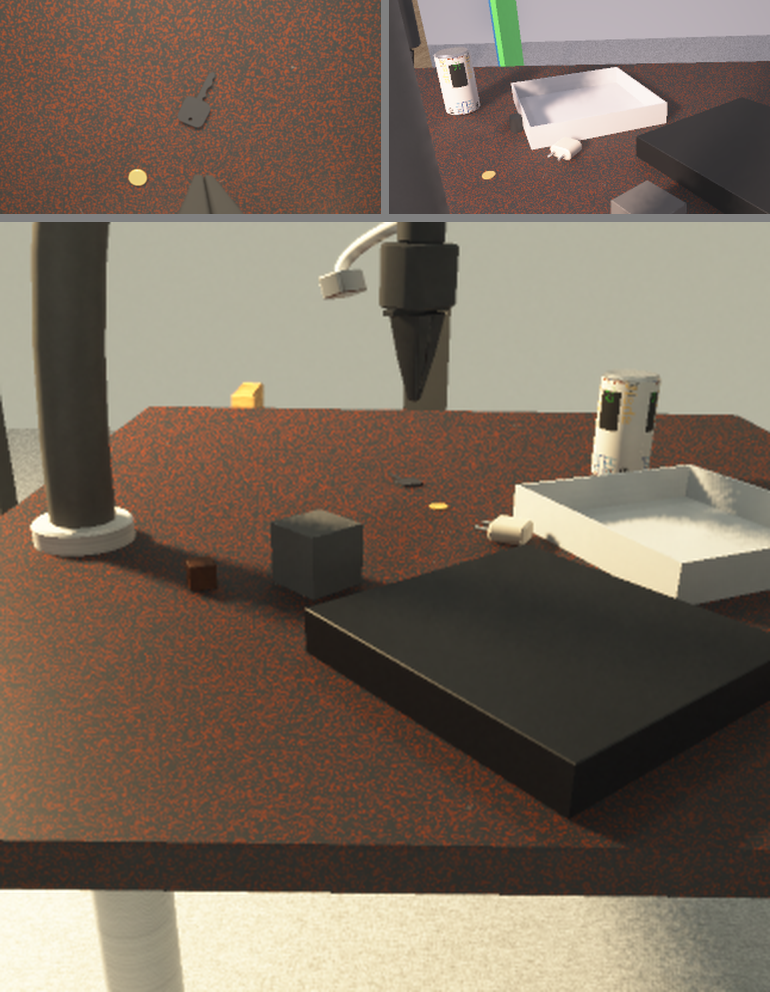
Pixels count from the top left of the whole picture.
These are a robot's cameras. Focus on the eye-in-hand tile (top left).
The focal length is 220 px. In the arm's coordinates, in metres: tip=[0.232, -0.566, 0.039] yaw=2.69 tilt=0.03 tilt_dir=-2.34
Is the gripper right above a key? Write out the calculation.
Key: at (196, 105)
Where the gripper would land: (192, 116)
Offset right in the image ≈ 0.003 m
Offset up in the image ≈ 0.010 m
Image right, in the arm's axes = (cos(yaw), sin(yaw)) = (cos(2.69), sin(2.69)) = (-0.900, 0.436)
Image up, in the arm's axes = (-sin(yaw), cos(yaw)) = (-0.436, -0.900)
Move = offset right × image right + offset up × image up = 0.003 × (-0.900, 0.436) + 0.010 × (-0.436, -0.900) = (-0.007, -0.008) m
Goal = tip + move = (0.232, -0.566) + (-0.007, -0.008) = (0.225, -0.574) m
Length of the move = √((-0.007)² + (-0.008)²) = 0.011 m
Lined up (within 0.02 m)? 0.011 < 0.02, so yes
